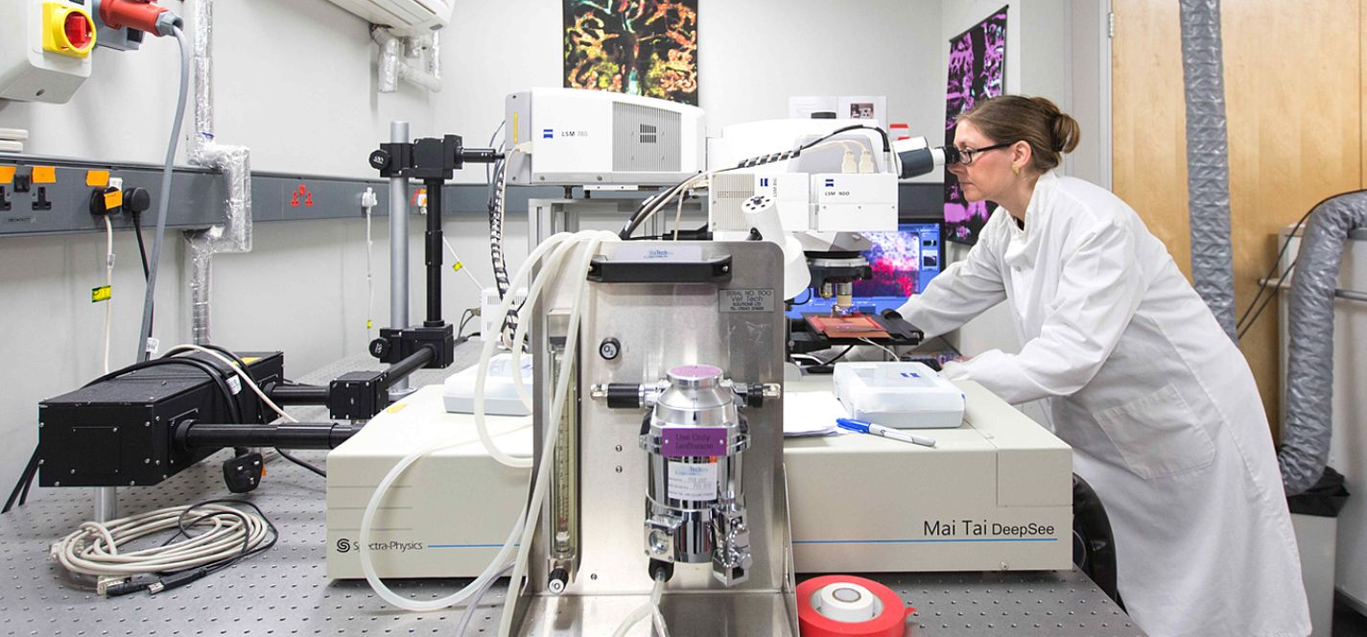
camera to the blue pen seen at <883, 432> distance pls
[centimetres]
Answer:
123.6 centimetres or so.
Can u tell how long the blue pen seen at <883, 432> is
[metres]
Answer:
It's about 0.128 metres long.
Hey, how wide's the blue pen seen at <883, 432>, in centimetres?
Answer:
It measures about 1.2 centimetres.
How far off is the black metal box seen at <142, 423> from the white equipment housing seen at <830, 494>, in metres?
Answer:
I'd say 0.907 metres.
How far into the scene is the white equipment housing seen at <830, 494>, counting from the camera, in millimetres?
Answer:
Depth: 1176 millimetres.
